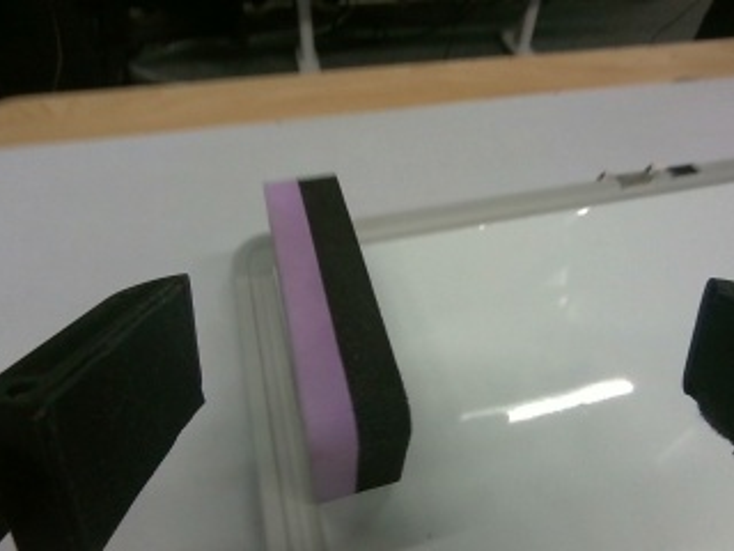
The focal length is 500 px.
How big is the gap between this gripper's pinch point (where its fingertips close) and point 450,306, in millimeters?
104

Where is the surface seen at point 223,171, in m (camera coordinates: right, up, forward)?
(-0.081, 0.059, 0.289)

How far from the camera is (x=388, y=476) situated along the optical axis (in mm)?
138

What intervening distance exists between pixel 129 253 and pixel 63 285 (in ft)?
0.102

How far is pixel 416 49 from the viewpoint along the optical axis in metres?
1.785

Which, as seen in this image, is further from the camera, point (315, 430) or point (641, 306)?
point (641, 306)

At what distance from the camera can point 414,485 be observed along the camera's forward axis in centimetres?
16.7

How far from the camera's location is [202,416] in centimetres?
19.1

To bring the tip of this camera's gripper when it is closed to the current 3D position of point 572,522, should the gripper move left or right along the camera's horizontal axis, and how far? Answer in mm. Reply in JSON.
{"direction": "right", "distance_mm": 51}

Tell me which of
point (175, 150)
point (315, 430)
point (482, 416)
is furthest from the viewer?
point (175, 150)

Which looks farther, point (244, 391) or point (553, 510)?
point (244, 391)

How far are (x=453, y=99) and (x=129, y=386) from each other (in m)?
0.348

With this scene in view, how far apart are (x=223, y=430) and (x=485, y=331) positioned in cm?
11.0

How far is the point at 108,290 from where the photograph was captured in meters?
0.231

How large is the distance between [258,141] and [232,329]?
0.458 feet

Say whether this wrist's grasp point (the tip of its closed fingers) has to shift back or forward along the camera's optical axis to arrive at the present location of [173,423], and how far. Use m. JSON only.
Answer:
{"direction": "back", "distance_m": 0.031}

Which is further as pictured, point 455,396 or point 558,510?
point 455,396

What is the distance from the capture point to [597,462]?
0.171m

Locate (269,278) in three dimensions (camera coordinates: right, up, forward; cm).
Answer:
(-4.2, -0.2, 22.2)

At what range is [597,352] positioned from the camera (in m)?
0.200

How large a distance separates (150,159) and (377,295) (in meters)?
0.169

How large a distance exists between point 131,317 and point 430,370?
0.451 feet

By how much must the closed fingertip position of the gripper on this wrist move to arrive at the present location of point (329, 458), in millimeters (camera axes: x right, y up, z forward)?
(-25, -39, 14)

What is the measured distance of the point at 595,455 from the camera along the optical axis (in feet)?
0.566

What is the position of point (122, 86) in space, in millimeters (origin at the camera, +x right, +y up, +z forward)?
(-705, 548, 1475)

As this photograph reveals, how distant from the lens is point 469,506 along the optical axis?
162 millimetres

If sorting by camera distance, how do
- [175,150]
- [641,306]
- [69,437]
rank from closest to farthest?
[69,437], [641,306], [175,150]
